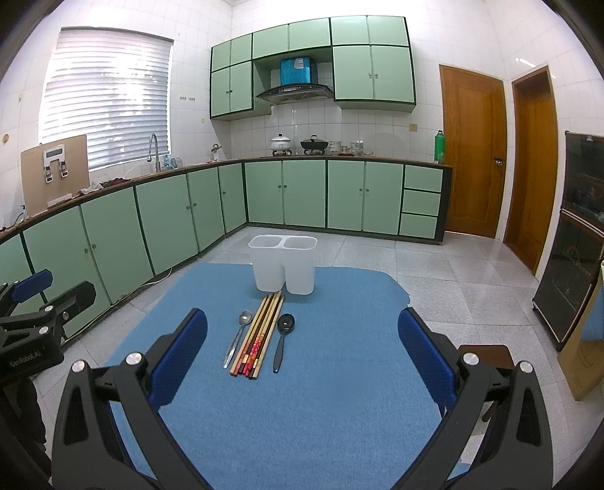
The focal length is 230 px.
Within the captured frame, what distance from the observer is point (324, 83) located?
2.21m

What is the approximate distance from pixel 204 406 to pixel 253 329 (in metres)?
0.19

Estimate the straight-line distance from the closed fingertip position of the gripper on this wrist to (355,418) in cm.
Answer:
24.8

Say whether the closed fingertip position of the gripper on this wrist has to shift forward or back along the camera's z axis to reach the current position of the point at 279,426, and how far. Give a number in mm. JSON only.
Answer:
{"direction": "forward", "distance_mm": 114}

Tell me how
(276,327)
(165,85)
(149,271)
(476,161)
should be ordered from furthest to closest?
(476,161) > (165,85) > (149,271) > (276,327)

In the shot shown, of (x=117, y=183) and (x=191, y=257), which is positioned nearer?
(x=117, y=183)

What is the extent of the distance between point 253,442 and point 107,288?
148.3 cm

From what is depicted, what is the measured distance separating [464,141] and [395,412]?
2781 millimetres

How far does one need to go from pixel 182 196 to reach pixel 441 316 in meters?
1.99

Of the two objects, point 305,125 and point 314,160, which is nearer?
point 314,160

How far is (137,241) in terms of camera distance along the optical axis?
4.285 ft

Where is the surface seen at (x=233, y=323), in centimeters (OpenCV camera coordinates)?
(-14.4, 15.9, 44.5)

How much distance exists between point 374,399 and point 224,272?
1.687ft

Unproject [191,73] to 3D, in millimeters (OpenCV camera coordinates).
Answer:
(-1298, -2010, 1888)

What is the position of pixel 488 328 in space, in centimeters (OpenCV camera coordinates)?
(106.1, 47.3, 94.9)

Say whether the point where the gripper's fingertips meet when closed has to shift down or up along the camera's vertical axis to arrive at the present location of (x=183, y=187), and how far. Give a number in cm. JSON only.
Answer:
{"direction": "up", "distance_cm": 50.4}

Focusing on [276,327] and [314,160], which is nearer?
[276,327]

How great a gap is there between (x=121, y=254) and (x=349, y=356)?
5.002ft

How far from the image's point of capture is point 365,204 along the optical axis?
7.002 feet

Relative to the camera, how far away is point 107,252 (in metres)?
1.07

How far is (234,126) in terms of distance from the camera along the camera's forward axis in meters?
2.79

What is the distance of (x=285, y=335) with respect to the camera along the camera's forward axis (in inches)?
16.44

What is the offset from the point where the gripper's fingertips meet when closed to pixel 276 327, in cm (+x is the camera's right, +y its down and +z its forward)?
(-5.5, 12.6, 31.1)

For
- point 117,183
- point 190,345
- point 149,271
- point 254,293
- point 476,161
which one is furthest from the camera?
point 476,161

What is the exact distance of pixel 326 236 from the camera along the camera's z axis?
228.1 cm

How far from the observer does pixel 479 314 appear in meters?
1.07

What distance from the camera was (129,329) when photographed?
1.02 meters
